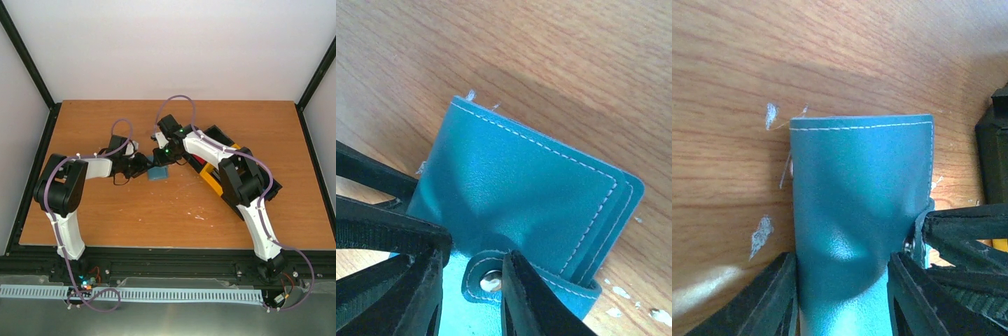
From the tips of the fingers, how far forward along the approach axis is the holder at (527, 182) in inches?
0.5 in
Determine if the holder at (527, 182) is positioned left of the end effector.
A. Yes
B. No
B
